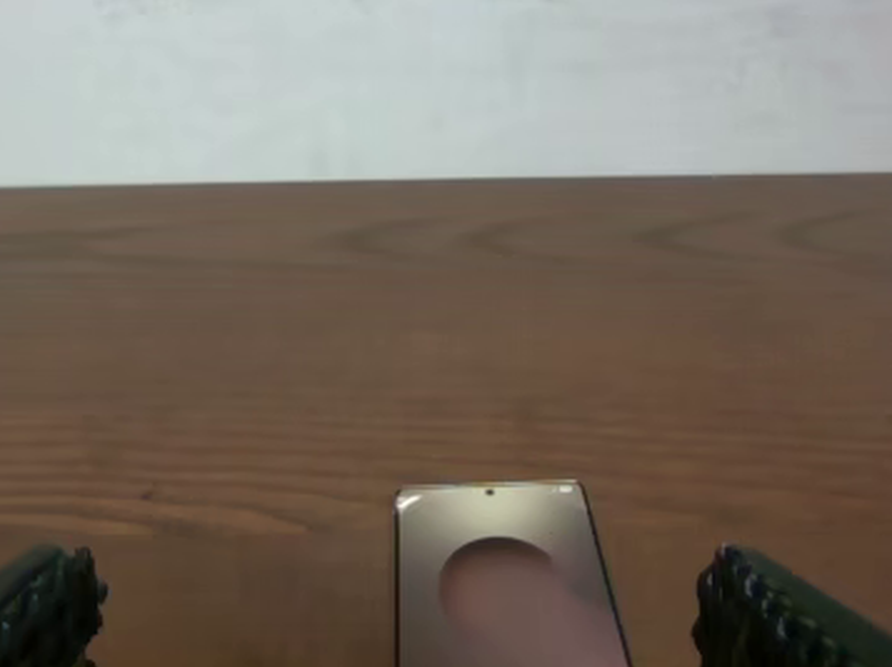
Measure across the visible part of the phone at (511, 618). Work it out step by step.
True size: about 7.8 cm
Opposite edges: (399, 620), (616, 617)
Size in the image = sqrt((616 - 399)^2 + (620 - 617)^2) = 217 px
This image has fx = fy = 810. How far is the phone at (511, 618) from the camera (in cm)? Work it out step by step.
Distance = focal length * true size / size in the image = 810 * 7.8 / 217 = 29.1 cm
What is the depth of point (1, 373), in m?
0.424
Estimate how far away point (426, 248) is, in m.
0.533
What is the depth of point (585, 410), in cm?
38.9
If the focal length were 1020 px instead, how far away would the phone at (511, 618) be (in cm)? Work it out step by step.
Distance = focal length * true size / size in the image = 1020 * 7.8 / 217 = 36.7 cm
